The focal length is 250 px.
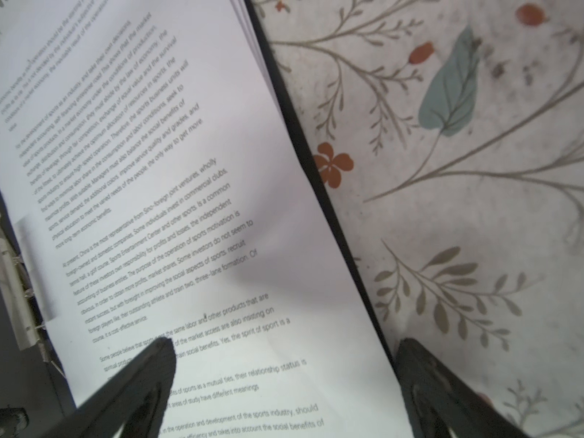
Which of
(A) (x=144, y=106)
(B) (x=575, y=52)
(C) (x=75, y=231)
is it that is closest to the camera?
(B) (x=575, y=52)

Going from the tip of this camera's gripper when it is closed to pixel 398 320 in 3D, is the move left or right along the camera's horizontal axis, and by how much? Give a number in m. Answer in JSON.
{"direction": "right", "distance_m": 0.045}

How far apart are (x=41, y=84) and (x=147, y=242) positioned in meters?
0.123

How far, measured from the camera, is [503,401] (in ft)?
0.302

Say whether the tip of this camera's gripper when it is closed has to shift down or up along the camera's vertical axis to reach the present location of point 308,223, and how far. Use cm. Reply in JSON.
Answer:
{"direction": "up", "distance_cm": 4.7}

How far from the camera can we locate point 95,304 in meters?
0.158

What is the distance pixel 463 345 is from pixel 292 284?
0.225ft

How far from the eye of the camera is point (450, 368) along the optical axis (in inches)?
3.79

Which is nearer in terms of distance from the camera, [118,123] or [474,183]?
[474,183]

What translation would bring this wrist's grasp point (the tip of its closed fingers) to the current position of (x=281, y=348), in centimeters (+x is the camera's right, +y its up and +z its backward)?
(-0.2, -0.9, -2.2)

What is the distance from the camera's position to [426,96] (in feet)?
0.290

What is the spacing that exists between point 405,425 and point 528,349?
0.053 metres

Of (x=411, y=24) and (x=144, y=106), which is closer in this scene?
(x=411, y=24)

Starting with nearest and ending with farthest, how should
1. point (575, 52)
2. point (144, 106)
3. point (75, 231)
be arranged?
1. point (575, 52)
2. point (144, 106)
3. point (75, 231)

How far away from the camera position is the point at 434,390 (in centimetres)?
7.4

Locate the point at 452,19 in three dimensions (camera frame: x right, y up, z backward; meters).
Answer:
(0.055, 0.064, -0.083)

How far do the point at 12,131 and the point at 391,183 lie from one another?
0.248 m

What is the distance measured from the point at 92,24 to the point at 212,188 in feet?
0.376

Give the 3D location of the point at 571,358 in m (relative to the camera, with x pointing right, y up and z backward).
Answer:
(0.093, -0.043, -0.084)

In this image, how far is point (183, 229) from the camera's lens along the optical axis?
12.8 centimetres

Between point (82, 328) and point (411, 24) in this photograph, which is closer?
point (411, 24)

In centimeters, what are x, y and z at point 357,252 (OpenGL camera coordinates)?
(2.7, -1.3, -10.2)

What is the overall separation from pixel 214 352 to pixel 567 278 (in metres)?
0.148

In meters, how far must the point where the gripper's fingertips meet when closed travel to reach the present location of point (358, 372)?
0.036

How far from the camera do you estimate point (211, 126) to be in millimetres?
114

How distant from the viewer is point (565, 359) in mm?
85

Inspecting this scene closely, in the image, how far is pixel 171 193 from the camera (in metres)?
0.127
